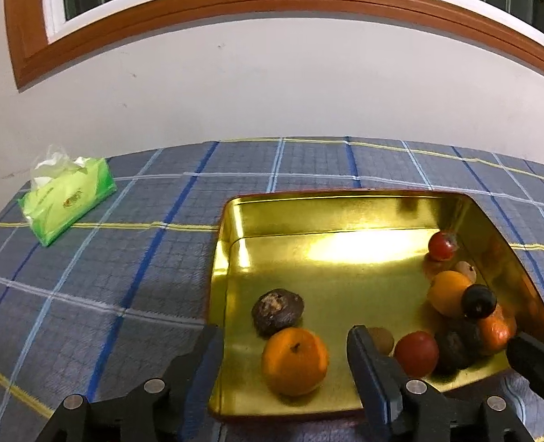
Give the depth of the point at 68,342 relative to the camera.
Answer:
In camera coordinates, the point at 68,342 has a depth of 187 millimeters.
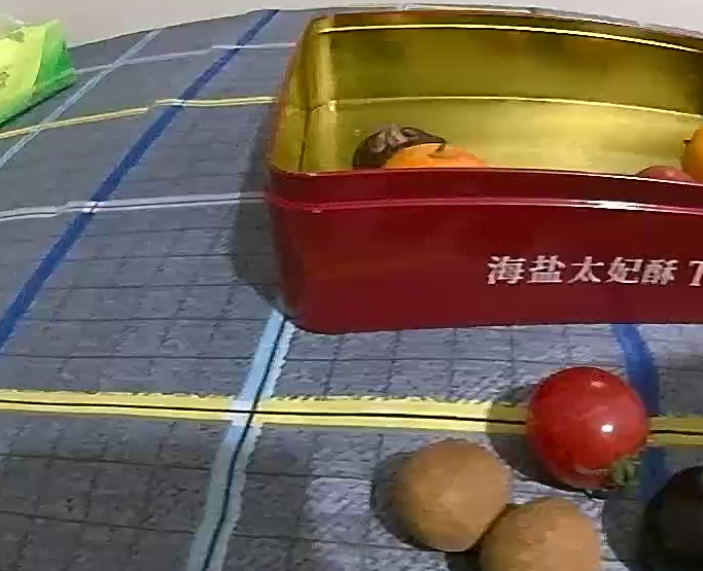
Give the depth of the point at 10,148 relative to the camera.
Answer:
In camera coordinates, the point at 10,148 has a depth of 346 millimeters.
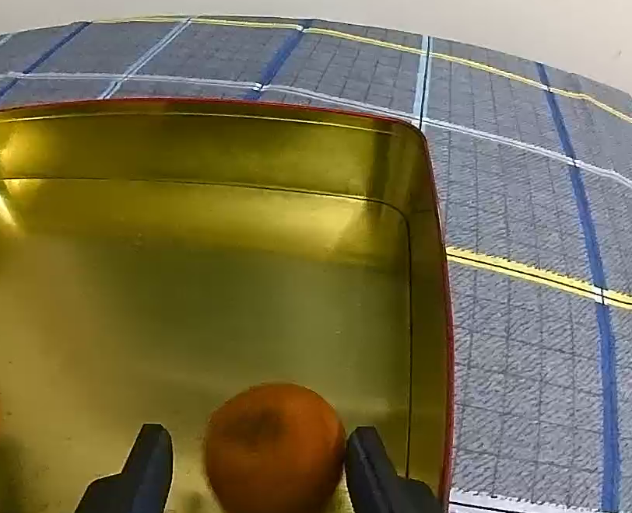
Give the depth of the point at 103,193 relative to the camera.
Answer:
In camera coordinates, the point at 103,193 has a depth of 223 millimeters.
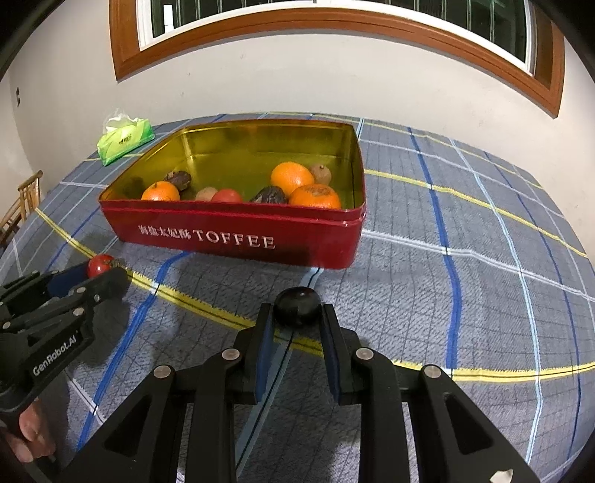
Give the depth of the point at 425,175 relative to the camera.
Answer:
In camera coordinates, the point at 425,175 has a depth of 255 millimeters.
